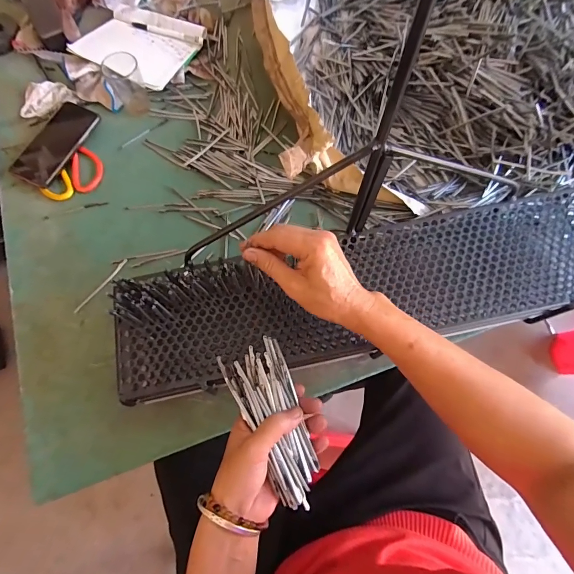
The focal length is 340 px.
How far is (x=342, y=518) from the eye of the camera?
0.434 metres

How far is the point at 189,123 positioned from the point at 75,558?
1180 mm

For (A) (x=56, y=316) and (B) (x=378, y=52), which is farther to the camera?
(B) (x=378, y=52)

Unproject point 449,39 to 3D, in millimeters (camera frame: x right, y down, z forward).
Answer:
(251, -386, 530)

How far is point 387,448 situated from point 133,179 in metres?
0.579

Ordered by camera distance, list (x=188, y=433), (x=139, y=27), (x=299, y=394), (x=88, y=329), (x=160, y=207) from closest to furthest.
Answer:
(x=299, y=394) → (x=188, y=433) → (x=88, y=329) → (x=160, y=207) → (x=139, y=27)

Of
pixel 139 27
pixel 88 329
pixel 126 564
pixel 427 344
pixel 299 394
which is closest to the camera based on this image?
pixel 427 344

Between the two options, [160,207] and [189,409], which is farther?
[160,207]

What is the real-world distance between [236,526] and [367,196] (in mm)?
339

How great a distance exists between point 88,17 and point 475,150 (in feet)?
2.549

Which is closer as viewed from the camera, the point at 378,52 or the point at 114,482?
the point at 378,52

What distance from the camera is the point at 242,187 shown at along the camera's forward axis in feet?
1.808

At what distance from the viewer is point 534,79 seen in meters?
0.514

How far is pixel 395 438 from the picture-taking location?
0.498 m

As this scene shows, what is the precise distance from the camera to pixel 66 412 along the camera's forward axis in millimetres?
438

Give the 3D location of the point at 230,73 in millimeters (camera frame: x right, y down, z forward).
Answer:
(-108, -404, 630)

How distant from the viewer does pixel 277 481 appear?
0.323 meters

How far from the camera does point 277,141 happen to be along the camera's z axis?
1.920 ft

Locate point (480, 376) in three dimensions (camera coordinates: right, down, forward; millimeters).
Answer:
(160, 74, 289)

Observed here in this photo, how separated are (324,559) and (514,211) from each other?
1.537ft

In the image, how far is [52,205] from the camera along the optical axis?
0.541 m

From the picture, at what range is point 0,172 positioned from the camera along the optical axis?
56.6 cm

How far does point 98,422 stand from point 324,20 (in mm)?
803
